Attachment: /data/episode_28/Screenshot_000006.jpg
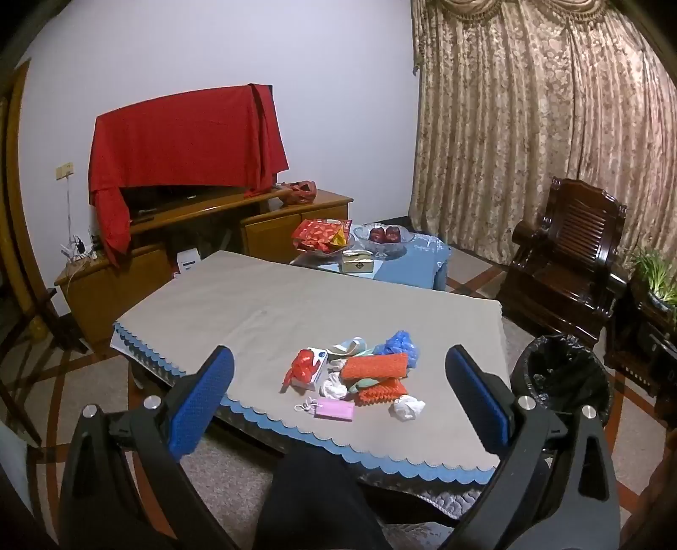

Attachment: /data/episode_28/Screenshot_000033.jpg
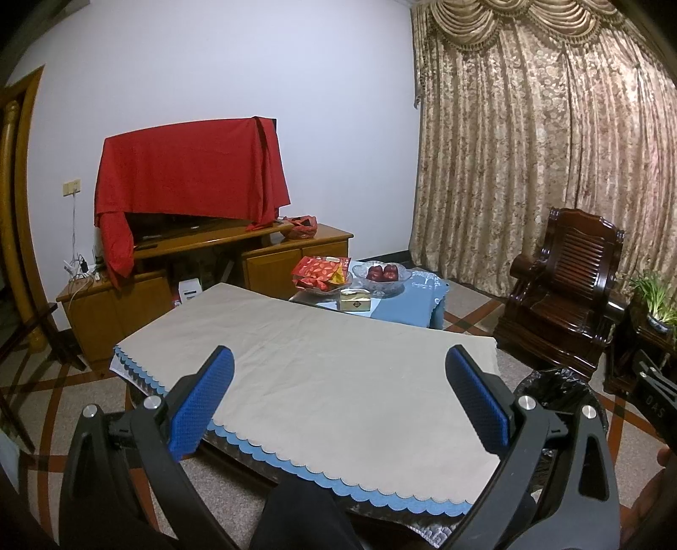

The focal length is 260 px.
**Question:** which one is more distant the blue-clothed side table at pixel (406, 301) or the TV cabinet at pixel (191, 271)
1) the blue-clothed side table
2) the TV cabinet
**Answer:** 2

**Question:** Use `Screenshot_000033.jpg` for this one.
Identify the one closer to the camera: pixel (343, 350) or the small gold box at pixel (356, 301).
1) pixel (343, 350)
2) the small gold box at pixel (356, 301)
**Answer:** 1

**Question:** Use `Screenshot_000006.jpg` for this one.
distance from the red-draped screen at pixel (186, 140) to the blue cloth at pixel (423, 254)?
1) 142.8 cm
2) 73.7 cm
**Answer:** 1

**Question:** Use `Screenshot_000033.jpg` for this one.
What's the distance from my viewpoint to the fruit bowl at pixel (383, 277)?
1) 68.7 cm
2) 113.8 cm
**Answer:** 2

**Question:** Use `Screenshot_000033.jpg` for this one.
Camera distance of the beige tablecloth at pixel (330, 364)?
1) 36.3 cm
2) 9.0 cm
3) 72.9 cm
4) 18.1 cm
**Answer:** 3

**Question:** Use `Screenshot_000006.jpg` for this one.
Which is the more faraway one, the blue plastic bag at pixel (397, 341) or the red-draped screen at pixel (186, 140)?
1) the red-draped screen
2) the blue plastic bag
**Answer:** 1

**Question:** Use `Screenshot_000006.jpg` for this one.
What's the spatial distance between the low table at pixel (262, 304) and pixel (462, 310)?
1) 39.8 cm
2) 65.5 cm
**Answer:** 2

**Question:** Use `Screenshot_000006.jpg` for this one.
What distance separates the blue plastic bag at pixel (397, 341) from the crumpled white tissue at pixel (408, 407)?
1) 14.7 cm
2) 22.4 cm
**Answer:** 1

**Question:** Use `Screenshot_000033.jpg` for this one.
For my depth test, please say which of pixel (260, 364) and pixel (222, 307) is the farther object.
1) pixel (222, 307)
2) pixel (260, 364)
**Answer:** 1

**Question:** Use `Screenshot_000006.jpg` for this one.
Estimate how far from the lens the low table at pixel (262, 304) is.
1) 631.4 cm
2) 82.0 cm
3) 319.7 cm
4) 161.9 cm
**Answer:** 2

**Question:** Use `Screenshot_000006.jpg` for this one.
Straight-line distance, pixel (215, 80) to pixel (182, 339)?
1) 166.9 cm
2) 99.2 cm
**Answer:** 1

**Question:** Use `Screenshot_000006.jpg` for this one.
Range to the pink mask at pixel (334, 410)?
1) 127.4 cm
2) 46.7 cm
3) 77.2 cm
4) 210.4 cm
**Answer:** 2

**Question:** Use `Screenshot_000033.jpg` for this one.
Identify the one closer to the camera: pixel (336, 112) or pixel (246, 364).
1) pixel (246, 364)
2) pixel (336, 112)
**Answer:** 1

